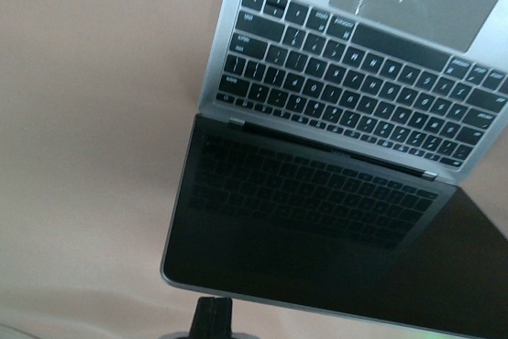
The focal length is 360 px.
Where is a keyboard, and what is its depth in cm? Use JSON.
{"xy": [308, 65], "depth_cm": 31.8}
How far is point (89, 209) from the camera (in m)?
0.405
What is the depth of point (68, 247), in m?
0.435
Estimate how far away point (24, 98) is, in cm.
33.5
